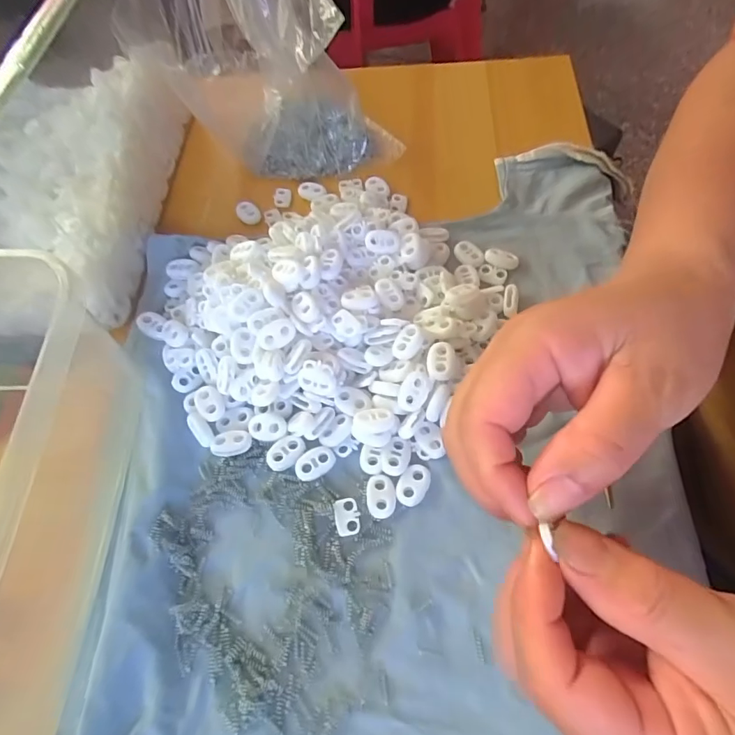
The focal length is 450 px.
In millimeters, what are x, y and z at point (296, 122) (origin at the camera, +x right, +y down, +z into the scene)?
(-57, -196, 358)

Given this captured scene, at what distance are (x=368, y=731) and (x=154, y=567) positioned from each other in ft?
0.41

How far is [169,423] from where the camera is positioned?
260mm

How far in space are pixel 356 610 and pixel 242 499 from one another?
82mm

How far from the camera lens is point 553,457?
0.485 feet

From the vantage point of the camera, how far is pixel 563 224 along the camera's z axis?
309 mm

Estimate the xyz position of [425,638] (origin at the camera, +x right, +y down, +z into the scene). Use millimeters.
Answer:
(26, 123, 204)

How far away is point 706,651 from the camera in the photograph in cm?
12.6

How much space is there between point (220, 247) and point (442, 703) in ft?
0.92

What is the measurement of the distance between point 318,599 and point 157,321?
193 mm

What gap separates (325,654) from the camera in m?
0.20

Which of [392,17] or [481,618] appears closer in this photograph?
[481,618]

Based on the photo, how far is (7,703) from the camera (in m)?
0.20

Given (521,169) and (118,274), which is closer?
(118,274)

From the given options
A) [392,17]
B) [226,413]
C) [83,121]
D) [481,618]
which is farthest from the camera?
[392,17]

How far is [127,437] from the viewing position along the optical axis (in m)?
0.27

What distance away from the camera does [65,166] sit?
1.058ft

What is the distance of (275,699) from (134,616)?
2.94 inches

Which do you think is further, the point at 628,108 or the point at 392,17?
the point at 628,108

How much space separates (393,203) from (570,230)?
0.13m

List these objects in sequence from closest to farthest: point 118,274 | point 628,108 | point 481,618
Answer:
point 481,618
point 118,274
point 628,108

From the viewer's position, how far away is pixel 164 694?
0.20 m

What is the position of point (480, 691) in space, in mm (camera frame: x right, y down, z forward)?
(49, 140, 195)
